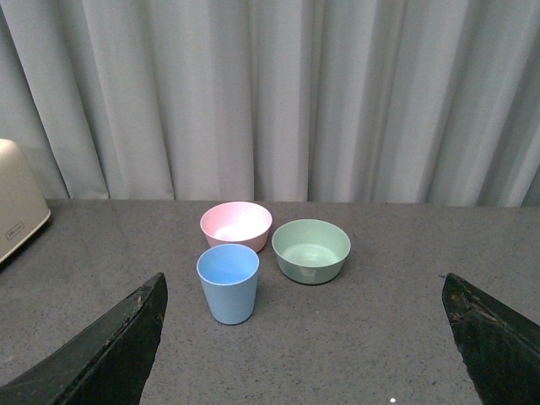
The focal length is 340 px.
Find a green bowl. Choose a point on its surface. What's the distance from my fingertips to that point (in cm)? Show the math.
Where the fingertips would meet: at (296, 282), depth: about 10.0 cm
Green bowl: at (312, 248), depth: about 56.1 cm
Forward = object depth - fingertip depth = 56.1 - 10.0 = 46.1 cm
Right of the fingertips: about 6.2 cm
Down from the fingertips: about 4.7 cm
Distance = sqrt(forward^2 + right^2 + down^2) = sqrt(46.1^2 + 6.2^2 + 4.7^2) = 46.8 cm
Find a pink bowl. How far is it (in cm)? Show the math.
Position in the image: (242, 223)
Edges: (200, 221), (268, 228)
Size in the image = sqrt((268 - 200)^2 + (228 - 221)^2) = 68 px
Physical size: about 11.6 cm
Depth = focal length * physical size / size in the image = 340 * 11.6 / 68 = 58.0 cm
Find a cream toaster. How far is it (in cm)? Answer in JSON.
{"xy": [25, 211], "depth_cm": 57.2}
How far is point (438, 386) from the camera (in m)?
0.360
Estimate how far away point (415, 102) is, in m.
0.624
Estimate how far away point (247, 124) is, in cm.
64.0
